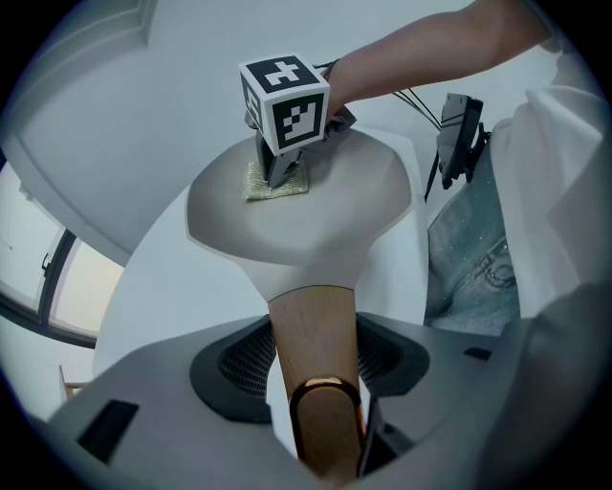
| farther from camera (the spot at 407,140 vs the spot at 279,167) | the spot at 407,140 |
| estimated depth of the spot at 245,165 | 25.9 cm |
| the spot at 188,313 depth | 18.8 cm |
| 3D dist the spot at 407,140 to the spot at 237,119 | 83.6 cm |
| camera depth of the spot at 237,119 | 60.2 cm |
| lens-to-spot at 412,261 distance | 18.6 cm |
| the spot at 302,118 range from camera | 12.3 cm |
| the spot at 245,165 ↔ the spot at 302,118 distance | 18.5 cm |
